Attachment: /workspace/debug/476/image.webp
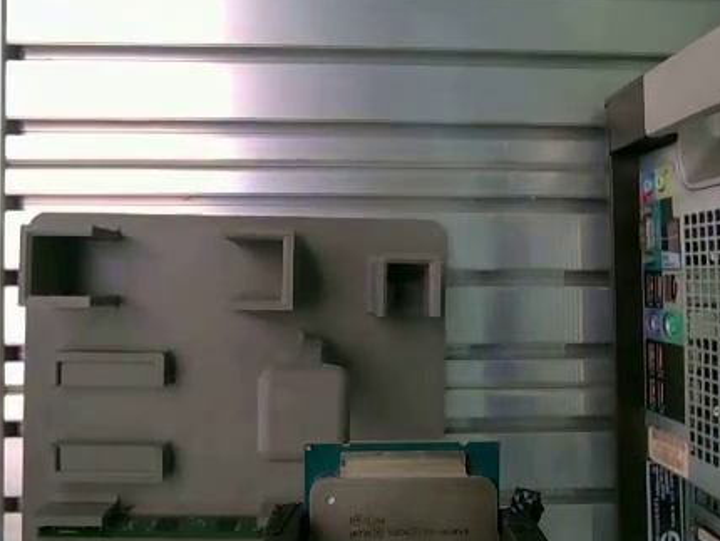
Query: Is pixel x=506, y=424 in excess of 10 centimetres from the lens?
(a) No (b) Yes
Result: (b) Yes
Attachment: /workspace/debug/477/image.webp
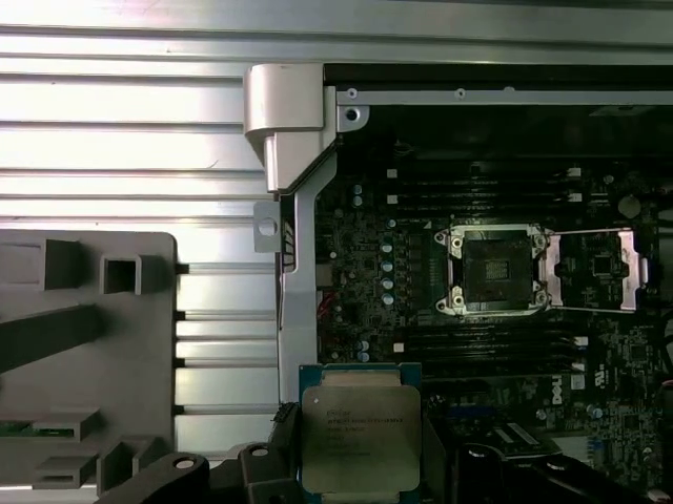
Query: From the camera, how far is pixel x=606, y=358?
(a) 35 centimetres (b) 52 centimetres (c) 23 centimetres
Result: (a) 35 centimetres
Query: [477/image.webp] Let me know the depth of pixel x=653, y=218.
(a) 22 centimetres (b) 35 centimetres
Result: (b) 35 centimetres
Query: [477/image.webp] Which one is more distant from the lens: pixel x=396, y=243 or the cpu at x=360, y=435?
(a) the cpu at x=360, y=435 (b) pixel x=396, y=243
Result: (b) pixel x=396, y=243
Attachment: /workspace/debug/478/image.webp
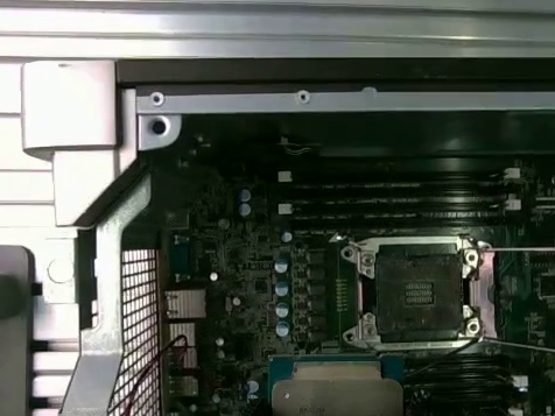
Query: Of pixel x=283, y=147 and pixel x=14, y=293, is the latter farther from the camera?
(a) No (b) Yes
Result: (b) Yes
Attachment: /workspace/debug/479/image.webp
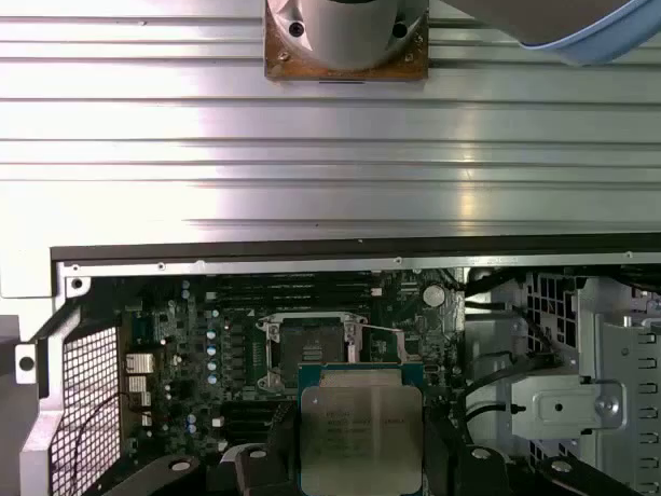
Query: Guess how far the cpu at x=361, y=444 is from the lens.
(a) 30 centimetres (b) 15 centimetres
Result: (b) 15 centimetres
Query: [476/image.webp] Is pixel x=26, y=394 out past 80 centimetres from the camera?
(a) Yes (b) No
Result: (b) No
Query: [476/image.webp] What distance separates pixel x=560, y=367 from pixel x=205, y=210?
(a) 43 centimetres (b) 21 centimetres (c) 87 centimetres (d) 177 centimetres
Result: (b) 21 centimetres
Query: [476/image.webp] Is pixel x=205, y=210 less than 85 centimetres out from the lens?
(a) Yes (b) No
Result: (a) Yes
